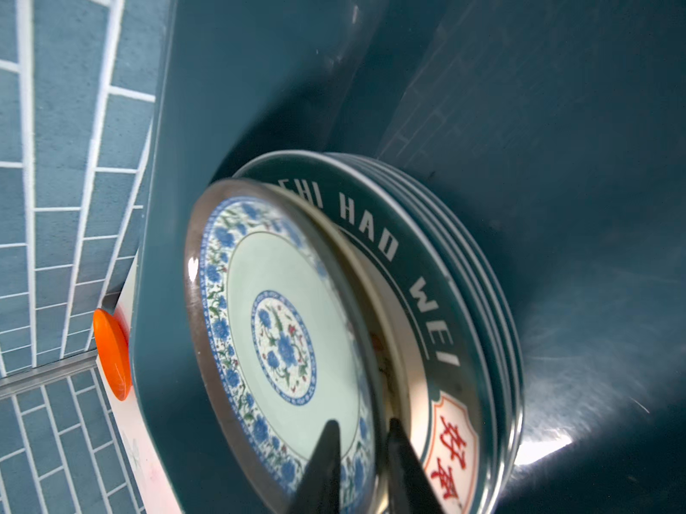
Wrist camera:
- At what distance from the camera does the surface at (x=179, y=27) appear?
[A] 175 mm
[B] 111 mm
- [B]
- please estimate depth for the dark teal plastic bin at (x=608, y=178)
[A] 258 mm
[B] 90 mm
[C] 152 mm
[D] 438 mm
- [B]
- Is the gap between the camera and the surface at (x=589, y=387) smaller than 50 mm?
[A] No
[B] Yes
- [A]
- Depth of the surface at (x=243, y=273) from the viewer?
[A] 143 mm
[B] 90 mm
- [A]
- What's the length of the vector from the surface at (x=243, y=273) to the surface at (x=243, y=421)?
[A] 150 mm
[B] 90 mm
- [B]
